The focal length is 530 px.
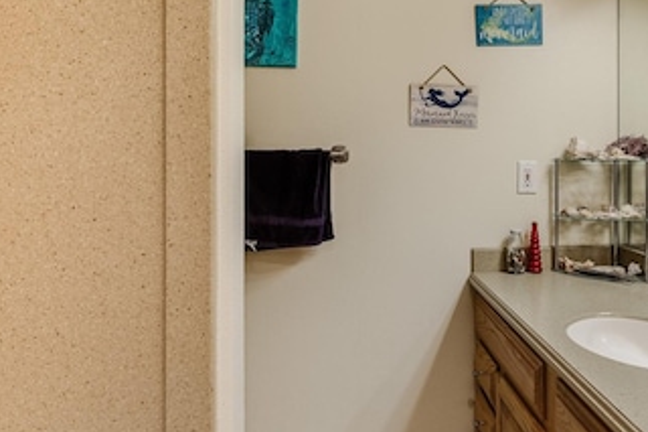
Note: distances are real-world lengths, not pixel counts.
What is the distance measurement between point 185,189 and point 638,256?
5.80 feet

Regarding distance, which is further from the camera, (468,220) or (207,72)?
(468,220)

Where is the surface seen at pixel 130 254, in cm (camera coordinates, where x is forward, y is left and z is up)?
(62, 20, -4)

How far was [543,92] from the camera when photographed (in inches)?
73.7

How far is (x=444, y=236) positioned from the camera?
1.95 m

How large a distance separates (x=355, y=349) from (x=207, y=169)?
1.54 m

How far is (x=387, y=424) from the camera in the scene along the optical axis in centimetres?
203

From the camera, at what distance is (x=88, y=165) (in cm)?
61

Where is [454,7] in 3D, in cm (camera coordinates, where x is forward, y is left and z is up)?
(186, -49, 78)

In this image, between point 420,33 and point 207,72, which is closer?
point 207,72

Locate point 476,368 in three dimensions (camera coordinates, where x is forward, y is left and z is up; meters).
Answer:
(1.93, -0.57, -0.55)

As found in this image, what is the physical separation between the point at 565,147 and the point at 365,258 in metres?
0.88

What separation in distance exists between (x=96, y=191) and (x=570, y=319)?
1.23 meters

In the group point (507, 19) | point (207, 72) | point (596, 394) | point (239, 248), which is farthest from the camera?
point (507, 19)

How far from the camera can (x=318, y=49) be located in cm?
191

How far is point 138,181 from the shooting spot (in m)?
0.61

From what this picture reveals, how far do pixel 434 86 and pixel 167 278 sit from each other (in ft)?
4.96

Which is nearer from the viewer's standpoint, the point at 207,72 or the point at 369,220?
the point at 207,72

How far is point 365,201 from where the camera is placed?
77.1 inches

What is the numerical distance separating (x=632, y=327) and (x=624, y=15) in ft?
3.87

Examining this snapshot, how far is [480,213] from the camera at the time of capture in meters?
1.94

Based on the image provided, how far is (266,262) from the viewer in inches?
79.3

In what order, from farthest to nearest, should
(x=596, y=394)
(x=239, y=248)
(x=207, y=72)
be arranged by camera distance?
(x=596, y=394), (x=239, y=248), (x=207, y=72)
